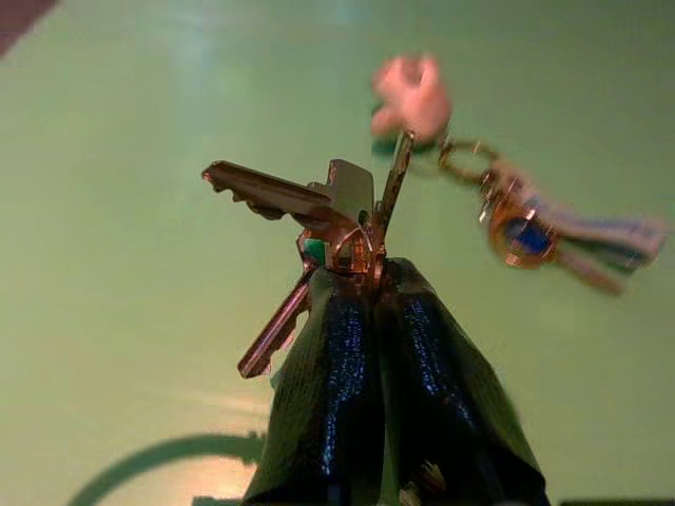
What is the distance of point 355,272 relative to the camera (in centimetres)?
10.3

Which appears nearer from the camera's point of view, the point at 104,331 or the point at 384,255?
the point at 384,255

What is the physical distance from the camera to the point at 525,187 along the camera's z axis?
0.584 feet

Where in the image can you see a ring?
[348,235]

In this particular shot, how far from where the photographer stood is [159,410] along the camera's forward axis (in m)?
0.122

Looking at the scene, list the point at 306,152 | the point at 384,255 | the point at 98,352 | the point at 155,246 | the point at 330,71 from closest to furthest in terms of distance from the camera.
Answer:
the point at 384,255
the point at 98,352
the point at 155,246
the point at 306,152
the point at 330,71

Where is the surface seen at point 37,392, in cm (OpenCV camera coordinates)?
(-8.5, 4.0, 12.2)

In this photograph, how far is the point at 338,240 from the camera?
105 mm

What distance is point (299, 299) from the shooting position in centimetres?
11.0

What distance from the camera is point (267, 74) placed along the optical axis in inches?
8.26

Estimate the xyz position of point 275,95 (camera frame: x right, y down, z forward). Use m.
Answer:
(-0.029, -0.074, 0.202)

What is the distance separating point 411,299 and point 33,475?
0.110 metres

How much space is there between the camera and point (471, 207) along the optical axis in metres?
0.172

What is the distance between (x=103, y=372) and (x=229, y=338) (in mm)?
37

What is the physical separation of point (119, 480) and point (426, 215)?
0.430 feet

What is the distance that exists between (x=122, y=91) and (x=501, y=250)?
18.0 centimetres

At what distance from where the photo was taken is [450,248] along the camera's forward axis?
0.161 meters

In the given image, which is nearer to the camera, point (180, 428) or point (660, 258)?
point (180, 428)
